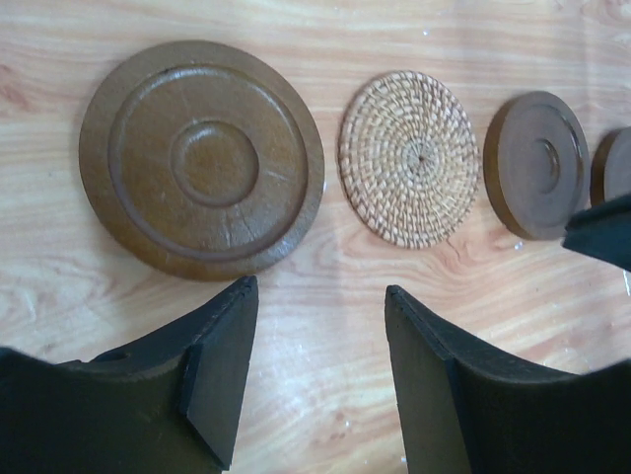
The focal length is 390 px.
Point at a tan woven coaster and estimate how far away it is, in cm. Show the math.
Position in the image: (410, 162)
Edge pixels: (381, 77), (436, 242)
Size in pixels = √((436 − 381)² + (242 − 77)²) = 174 px
True size ≈ 10.5 cm
Depth = focal length × true size ÷ size in pixels = 390 × 10.5 ÷ 174 = 23.5 cm
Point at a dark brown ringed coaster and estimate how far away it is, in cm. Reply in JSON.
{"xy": [612, 162], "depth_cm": 32.4}
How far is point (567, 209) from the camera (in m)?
0.29
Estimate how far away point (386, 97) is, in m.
0.23
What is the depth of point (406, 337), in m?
0.10
